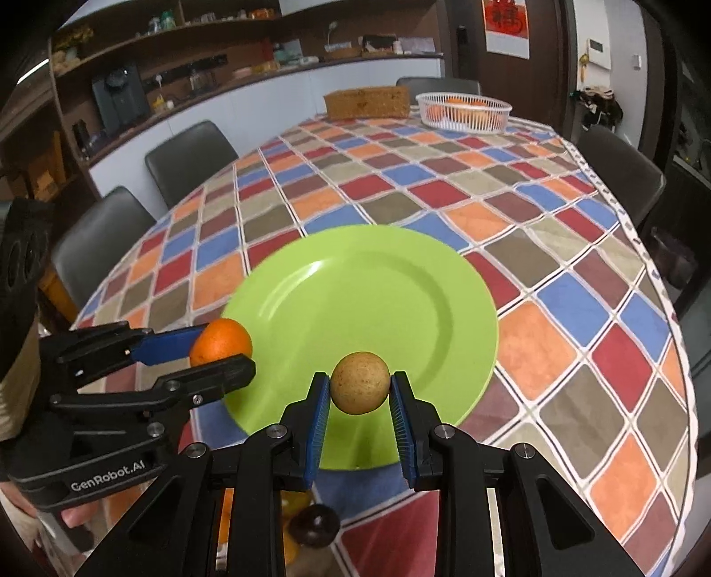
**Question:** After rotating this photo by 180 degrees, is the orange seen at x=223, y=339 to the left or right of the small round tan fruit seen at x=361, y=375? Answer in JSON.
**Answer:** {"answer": "right"}

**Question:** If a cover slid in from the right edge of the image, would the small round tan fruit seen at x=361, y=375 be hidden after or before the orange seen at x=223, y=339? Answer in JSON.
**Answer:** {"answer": "before"}

